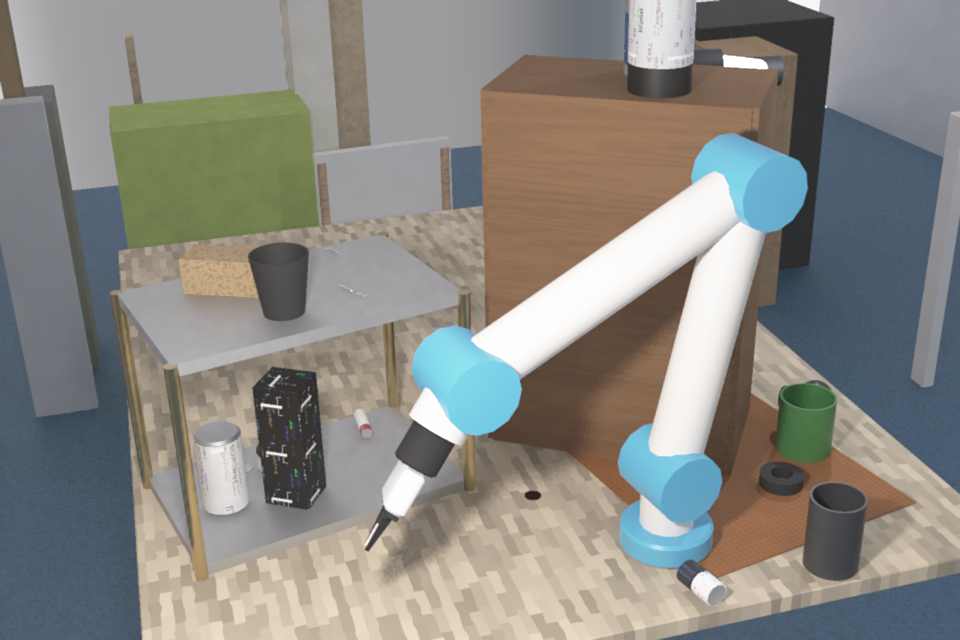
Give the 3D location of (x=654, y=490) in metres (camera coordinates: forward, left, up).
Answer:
(1.579, -0.227, -0.221)

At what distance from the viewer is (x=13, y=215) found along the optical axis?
361.8 cm

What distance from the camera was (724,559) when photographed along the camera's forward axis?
163.9 cm

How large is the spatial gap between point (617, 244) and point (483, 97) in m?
0.363

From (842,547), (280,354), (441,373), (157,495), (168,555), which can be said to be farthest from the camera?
(280,354)

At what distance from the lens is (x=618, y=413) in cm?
183.5

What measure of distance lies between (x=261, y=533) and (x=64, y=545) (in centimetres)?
181.0

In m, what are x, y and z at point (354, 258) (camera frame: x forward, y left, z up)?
(1.792, 0.185, 0.091)

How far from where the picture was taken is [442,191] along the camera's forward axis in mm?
3736

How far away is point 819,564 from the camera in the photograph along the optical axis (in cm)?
159.6

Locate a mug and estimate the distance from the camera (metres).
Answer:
(805, 422), 1.821 metres

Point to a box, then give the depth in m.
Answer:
[290, 437], 1.693 m

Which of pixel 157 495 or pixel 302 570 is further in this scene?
pixel 157 495

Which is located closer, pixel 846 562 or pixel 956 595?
pixel 846 562

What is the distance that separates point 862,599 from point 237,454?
189.2 centimetres

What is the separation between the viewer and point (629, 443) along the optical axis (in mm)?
1638

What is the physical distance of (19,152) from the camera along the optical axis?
354.8 centimetres

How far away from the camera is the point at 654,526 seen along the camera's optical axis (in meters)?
1.630

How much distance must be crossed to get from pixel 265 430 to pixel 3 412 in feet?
8.424
